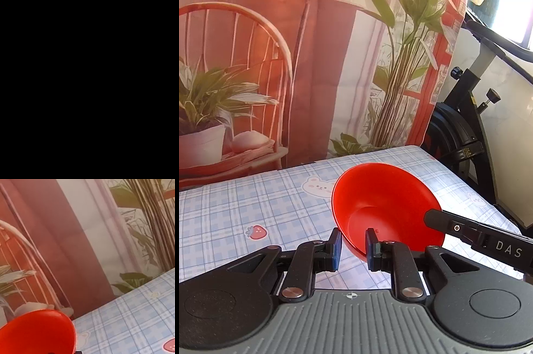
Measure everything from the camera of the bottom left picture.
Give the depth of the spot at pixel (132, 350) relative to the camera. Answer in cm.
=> About 28.3 cm.
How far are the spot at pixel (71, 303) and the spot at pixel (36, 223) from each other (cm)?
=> Roughly 21.4 cm.
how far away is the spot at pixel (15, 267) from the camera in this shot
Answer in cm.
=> Its depth is about 49.6 cm.
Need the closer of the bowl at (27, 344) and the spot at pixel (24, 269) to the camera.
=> The bowl at (27, 344) is closer to the camera.
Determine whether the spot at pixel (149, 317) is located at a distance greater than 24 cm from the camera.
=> Yes
